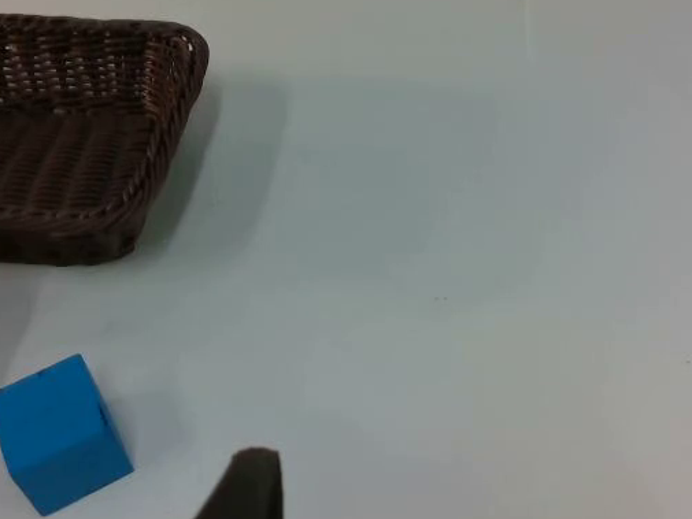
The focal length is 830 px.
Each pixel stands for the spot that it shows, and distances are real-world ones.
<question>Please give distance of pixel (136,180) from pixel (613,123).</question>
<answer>around 32.1 cm</answer>
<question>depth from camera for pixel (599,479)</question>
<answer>around 41.0 cm</answer>
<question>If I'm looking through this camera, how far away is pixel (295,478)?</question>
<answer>around 41.8 cm</answer>
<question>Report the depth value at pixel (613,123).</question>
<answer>around 57.8 cm</answer>
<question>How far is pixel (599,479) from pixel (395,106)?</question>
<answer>around 30.3 cm</answer>
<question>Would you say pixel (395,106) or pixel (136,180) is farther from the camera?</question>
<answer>pixel (395,106)</answer>
